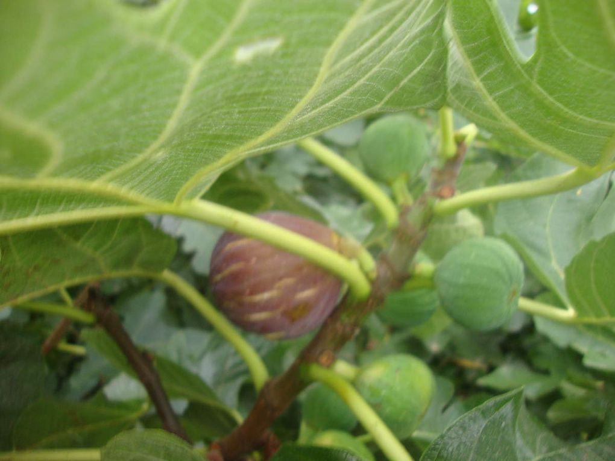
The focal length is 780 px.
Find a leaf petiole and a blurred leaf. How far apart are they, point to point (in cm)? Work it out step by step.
Leaf petiole: at (354, 178), depth ≈ 30.2 cm
Blurred leaf: at (164, 369), depth ≈ 32.3 cm
Difference across the image ≈ 11.0 cm
Depth difference = 32.3 - 30.2 = 2.1 cm
Straight-line distance = √(difference across the image² + depth difference²) = √(11.0² + 2.1²) = 11.2 cm
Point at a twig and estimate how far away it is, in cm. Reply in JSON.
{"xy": [135, 360], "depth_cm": 30.8}
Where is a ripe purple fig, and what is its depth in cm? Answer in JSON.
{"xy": [273, 280], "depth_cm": 27.7}
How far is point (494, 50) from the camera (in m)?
0.225
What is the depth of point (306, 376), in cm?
28.7
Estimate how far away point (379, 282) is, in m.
0.285
